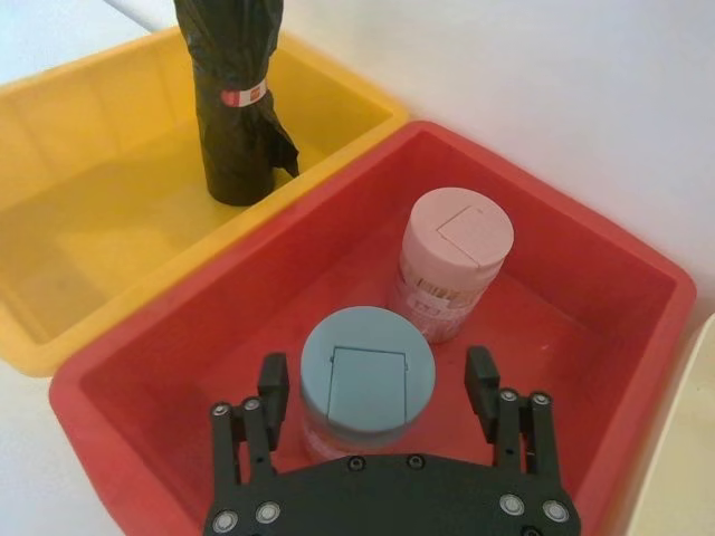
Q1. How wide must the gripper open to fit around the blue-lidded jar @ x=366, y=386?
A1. 0.048 metres

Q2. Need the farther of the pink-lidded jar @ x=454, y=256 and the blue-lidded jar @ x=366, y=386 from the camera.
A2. The pink-lidded jar

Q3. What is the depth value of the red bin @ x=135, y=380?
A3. 0.183 metres

